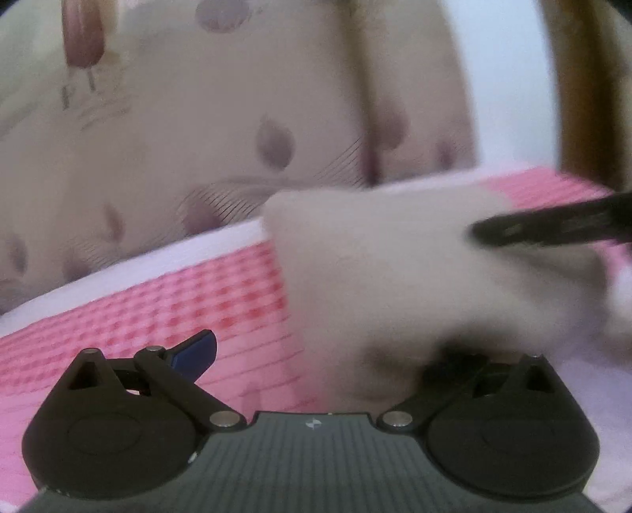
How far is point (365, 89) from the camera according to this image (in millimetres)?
389

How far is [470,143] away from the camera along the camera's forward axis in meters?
0.499

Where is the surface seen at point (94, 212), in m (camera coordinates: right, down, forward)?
(-0.342, -0.076, 0.367)

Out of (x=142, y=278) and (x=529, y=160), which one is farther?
(x=529, y=160)

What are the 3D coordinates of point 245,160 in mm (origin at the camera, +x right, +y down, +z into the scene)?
(-100, -150, 419)

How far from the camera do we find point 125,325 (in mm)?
257

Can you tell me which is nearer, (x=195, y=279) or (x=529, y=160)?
(x=195, y=279)

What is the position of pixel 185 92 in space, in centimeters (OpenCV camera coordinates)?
(-18.2, -23.9, 34.4)

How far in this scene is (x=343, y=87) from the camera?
1.328 feet

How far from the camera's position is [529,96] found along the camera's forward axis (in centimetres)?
48.9

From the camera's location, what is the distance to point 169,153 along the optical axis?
374mm

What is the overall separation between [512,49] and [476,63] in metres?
0.156

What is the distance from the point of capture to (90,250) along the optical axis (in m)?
0.389

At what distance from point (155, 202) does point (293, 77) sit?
0.912ft

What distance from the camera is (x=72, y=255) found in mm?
380

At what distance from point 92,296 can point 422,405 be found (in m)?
0.422

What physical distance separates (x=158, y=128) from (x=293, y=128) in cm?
20.3

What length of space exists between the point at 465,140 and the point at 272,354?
0.535 metres

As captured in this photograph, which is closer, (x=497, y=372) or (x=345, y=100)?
(x=497, y=372)

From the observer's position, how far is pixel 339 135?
17.29 inches

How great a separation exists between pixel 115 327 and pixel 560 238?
0.371 m

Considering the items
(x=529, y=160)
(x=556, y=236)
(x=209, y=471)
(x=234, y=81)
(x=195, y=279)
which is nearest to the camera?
(x=209, y=471)

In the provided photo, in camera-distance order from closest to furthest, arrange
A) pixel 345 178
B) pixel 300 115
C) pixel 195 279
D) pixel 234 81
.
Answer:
pixel 195 279 < pixel 234 81 < pixel 300 115 < pixel 345 178
